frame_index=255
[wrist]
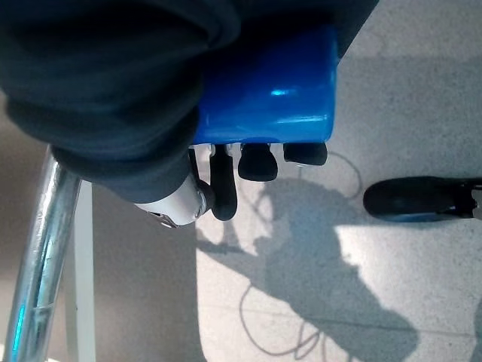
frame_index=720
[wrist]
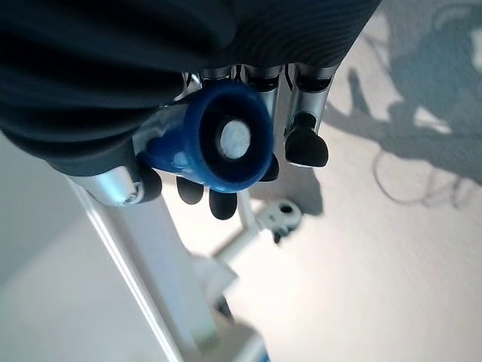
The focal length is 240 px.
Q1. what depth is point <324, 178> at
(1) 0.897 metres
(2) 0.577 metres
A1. 2

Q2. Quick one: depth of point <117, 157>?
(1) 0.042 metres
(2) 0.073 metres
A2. 2

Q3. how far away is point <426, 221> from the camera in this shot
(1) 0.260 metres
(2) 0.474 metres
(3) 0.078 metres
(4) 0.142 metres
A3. 2

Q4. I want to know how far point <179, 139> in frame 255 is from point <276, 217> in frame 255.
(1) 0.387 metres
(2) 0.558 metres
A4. 1

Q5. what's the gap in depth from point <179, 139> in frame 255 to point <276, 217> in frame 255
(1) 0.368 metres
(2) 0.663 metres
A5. 1

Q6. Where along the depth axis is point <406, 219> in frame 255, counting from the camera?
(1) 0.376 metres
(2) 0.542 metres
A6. 1

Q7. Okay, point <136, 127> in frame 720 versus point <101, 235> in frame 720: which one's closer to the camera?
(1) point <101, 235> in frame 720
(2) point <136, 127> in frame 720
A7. 2

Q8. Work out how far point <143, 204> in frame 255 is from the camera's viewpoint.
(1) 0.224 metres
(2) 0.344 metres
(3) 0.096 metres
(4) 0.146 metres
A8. 3

